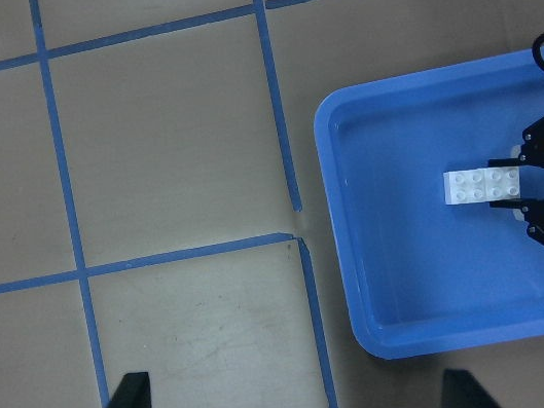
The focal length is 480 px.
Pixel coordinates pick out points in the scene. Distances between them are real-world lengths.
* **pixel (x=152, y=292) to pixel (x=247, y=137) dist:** 19 cm
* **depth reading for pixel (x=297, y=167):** 50 cm
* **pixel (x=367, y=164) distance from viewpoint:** 49 cm
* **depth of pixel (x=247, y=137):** 50 cm
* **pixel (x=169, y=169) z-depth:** 51 cm
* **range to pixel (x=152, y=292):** 51 cm
